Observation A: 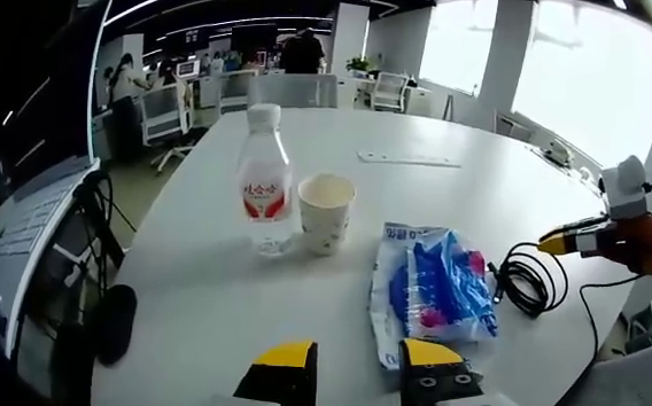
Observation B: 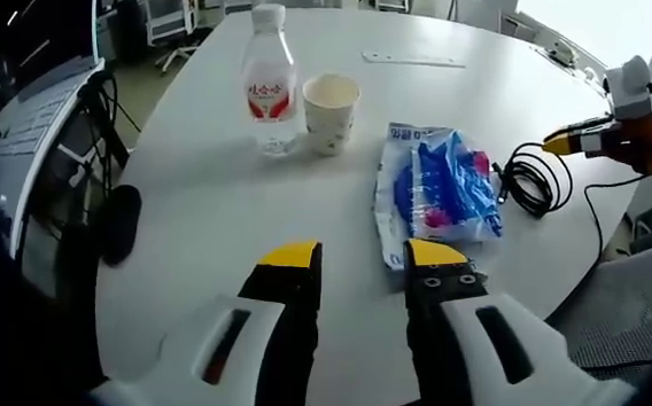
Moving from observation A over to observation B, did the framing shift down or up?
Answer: down
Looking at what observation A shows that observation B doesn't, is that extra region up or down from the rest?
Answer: up
